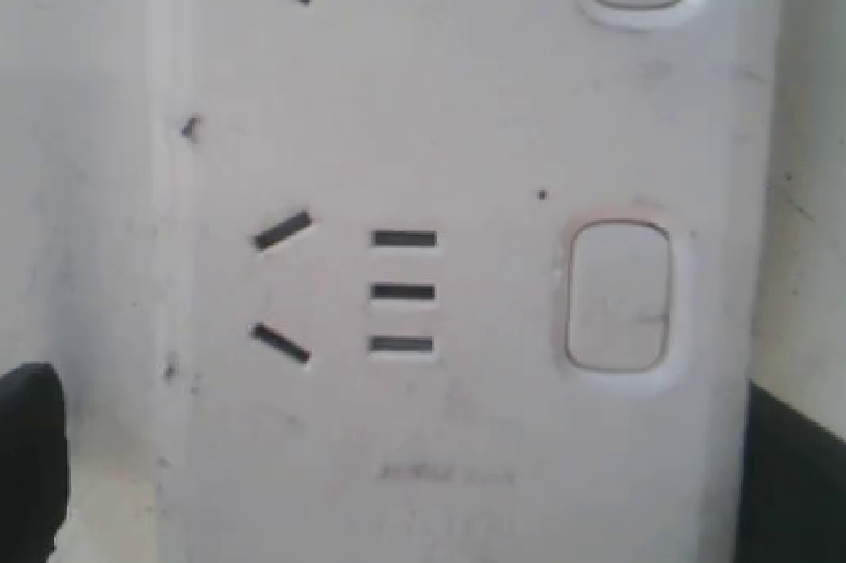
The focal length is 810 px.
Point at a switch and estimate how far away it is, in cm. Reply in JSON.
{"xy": [620, 258], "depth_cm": 8.8}
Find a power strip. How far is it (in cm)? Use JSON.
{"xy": [462, 79], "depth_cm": 8.7}
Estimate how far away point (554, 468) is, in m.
0.091
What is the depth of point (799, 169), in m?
0.110
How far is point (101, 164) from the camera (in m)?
0.116
